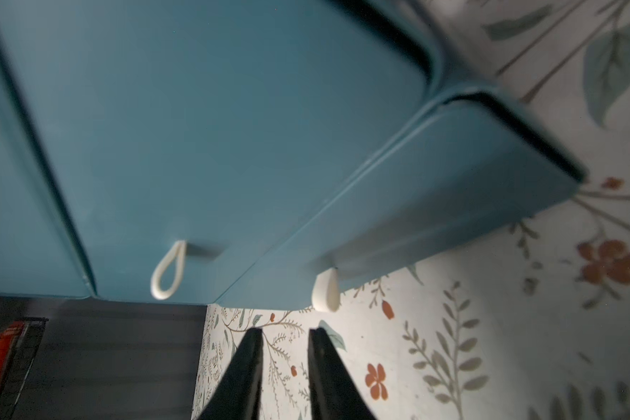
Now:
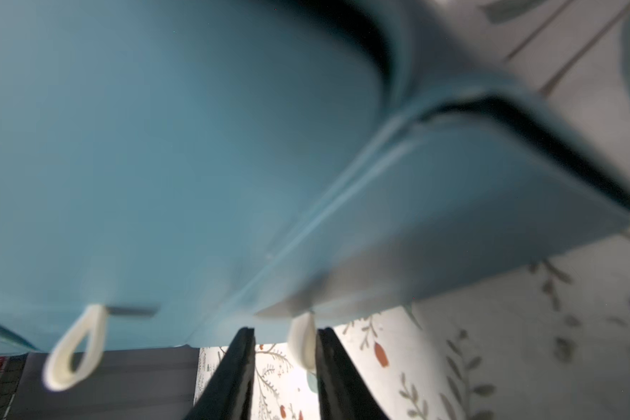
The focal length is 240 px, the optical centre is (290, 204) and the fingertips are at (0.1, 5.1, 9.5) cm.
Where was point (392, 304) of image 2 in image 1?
[399, 266]
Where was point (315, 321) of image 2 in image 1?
[337, 276]
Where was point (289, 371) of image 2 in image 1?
[301, 336]
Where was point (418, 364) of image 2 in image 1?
[419, 312]
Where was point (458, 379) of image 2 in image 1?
[451, 318]
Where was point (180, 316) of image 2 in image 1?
[237, 260]
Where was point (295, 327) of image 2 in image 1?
[320, 281]
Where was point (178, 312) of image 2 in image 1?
[238, 255]
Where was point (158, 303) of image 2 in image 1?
[226, 242]
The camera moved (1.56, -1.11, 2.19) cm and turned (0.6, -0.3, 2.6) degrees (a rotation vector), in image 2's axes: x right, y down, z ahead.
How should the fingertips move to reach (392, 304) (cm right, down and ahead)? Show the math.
In image 1: (399, 266)
Lens distortion: small
With the camera's turn undone = (399, 266) rotated by (-0.6, 0.3, -2.6) degrees = (404, 264)
Parallax in y = 264 − 304 = -40 px
Pixels from centre = 264 − 204 = 60 px
Depth = (focal length × move down − pixels from centre × move ahead) / parallax = (240 × (-1.11) − 60 × 2.19) / (-40) = (-266.4 − 131.4) / (-40) = -397.8 / (-40) = 9.9 cm
Right of the camera ≈ 4.2 cm
Down from the camera ≈ 3.9 cm
From the fingertips = (right, down, depth) − fingertips = (4.2, 3.9, 9.9) − (0.1, 5.1, 9.5) = (4.1, -1.2, 0.4) cm
Between the fingers? maybe
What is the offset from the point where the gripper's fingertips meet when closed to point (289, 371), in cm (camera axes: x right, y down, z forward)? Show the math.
In image 1: (301, 336)
Lens distortion: small
With the camera's turn undone = (301, 336) rotated by (-0.6, 0.3, -2.6) degrees = (308, 339)
Parallax in y = 339 − 371 = -32 px
Pixels from centre = 339 − 204 = 135 px
Depth = (focal length × move down − pixels from centre × move ahead) / parallax = (240 × (-1.11) − 135 × 2.19) / (-32) = (-266.4 − 295.65) / (-32) = -562.05 / (-32) = 17.6 cm
Right of the camera ≈ -0.1 cm
Down from the camera ≈ 11.4 cm
From the fingertips = (right, down, depth) − fingertips = (-0.1, 11.4, 17.6) − (0.1, 5.1, 9.5) = (-0.2, 6.3, 8.1) cm
Between the fingers? no
